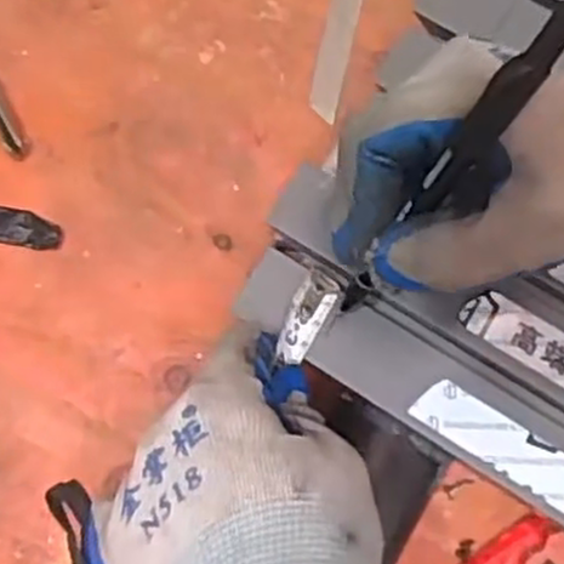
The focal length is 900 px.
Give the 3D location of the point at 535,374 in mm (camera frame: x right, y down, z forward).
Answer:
(104, 37, 381)

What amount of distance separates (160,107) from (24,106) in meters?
0.076

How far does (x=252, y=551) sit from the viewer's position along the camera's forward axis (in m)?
0.271

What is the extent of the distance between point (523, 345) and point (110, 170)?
0.235m

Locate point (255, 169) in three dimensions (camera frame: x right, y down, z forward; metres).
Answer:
(-0.015, -0.061, 0.484)

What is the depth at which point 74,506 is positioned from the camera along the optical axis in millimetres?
374

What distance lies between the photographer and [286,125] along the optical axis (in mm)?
492

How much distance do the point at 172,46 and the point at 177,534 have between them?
303mm

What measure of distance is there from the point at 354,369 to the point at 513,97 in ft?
0.458

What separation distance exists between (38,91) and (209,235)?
128mm

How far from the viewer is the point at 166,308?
471 mm

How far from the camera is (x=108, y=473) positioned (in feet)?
1.482

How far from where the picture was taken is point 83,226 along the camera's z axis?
476mm

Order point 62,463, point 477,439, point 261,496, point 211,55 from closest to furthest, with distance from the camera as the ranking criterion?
1. point 261,496
2. point 477,439
3. point 62,463
4. point 211,55

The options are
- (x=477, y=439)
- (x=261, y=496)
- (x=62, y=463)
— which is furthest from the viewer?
(x=62, y=463)

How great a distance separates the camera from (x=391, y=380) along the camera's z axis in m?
0.379

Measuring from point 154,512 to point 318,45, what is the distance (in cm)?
29.9

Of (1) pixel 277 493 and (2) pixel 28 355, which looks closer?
(1) pixel 277 493

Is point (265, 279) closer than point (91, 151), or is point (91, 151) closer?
point (265, 279)

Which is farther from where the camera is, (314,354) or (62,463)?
(62,463)

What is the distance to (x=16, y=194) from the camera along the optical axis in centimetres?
47.7

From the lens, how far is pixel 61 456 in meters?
0.453

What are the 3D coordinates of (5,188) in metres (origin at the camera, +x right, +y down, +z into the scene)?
(-0.150, -0.051, 0.478)
